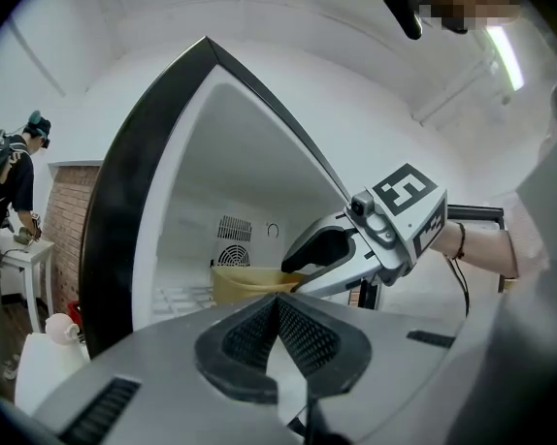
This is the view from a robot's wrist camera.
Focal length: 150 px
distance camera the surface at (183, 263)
Depth: 22.7 cm.
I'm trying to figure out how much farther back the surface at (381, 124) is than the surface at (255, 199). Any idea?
Around 67.2 cm, I think.
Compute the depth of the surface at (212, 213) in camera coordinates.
Close to 27.7 cm.
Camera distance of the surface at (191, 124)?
5.8 cm from the camera.
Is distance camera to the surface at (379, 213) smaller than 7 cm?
nope
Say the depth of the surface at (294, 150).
It's roughly 13.9 cm from the lens.
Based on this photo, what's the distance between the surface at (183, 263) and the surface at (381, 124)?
The distance is about 158.5 cm.
